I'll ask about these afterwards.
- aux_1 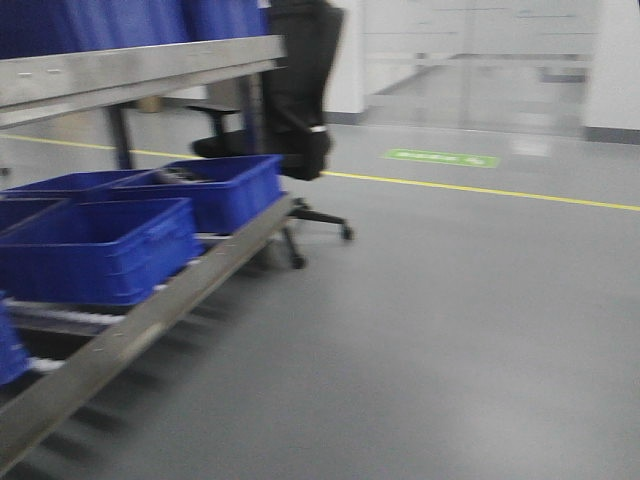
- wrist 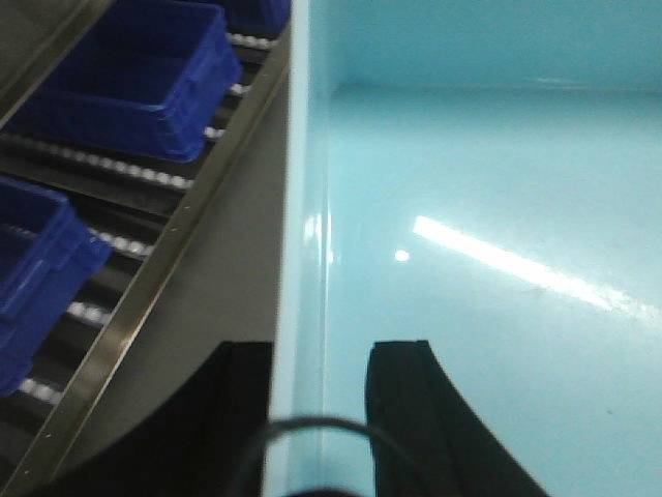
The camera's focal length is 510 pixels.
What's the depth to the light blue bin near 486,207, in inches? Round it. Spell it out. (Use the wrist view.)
eight inches
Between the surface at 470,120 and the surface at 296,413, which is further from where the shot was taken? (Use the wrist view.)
the surface at 470,120
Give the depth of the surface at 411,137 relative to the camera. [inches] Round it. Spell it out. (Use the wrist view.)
nine inches
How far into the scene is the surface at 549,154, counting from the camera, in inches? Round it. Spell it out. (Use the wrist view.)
eight inches
